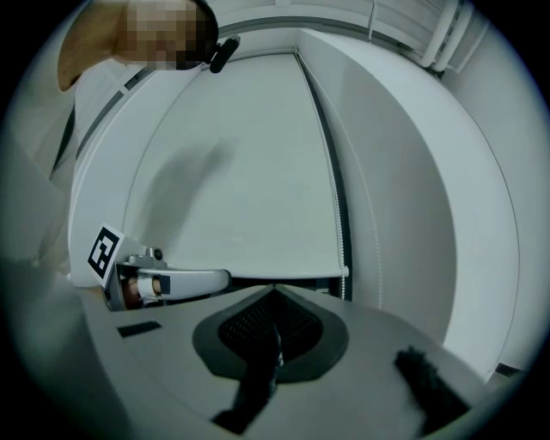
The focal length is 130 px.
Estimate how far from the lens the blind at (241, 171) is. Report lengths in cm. Its depth is about 30.5 cm.
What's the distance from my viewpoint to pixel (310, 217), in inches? I'd say 10.7 in.
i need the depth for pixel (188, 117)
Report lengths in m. I'd estimate 0.396 m.
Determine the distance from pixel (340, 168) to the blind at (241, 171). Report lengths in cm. Close to 26.0 cm.
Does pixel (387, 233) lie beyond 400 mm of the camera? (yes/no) no
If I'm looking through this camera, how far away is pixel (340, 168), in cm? Approximately 31.2 cm.
